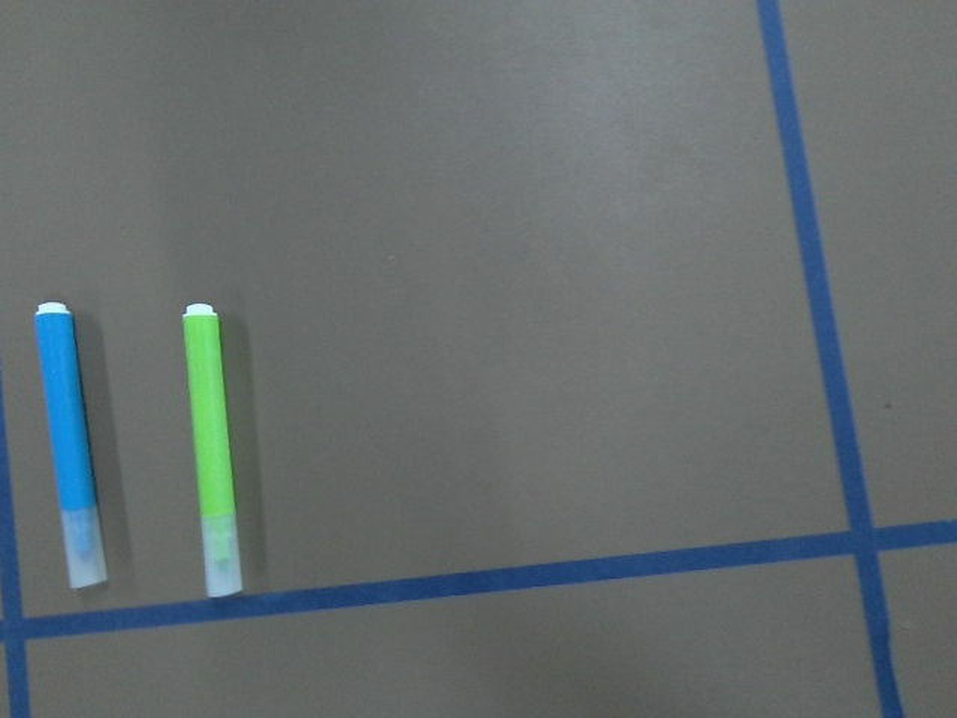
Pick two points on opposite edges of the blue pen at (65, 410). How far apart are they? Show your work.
True size ≈ 13.3 cm
Endpoints: (51, 303), (88, 585)
Size in the image = √((88 − 51)² + (585 − 303)²) = 284 px
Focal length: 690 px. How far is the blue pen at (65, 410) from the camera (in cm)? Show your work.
Distance = focal length × true size / size in the image = 690 × 13.3 / 284 = 32.3 cm
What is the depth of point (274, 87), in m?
0.343
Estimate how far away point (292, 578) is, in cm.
32.2
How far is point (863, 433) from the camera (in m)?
0.309
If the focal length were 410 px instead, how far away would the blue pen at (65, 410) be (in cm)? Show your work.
Distance = focal length × true size / size in the image = 410 × 13.3 / 284 = 19.2 cm
